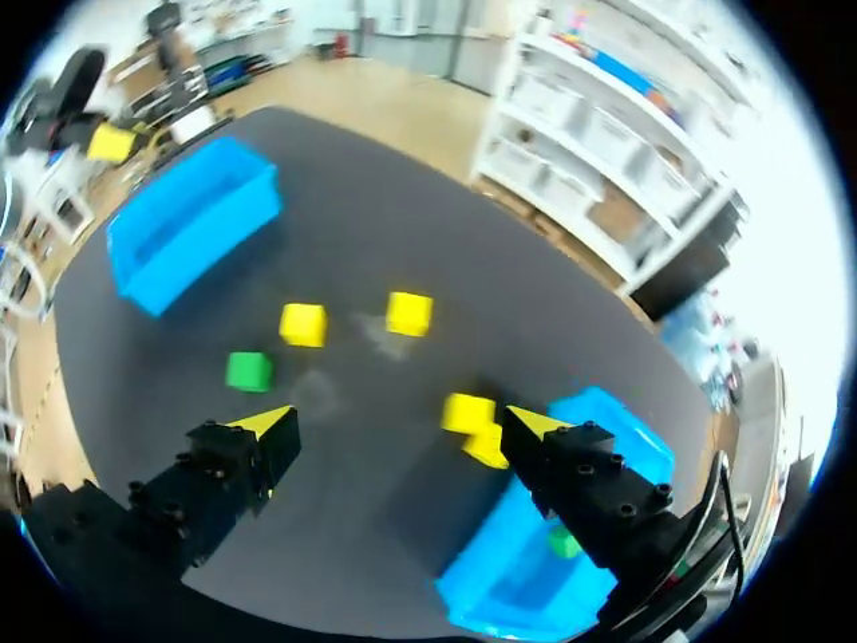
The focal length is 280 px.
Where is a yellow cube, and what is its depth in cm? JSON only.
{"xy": [301, 322], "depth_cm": 23.6}
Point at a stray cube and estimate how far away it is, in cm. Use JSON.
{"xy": [469, 414], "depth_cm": 21.8}
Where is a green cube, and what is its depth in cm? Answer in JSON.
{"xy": [248, 369], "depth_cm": 21.2}
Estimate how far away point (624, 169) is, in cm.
91.9
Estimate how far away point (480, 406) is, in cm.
22.1
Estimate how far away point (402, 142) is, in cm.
165.2
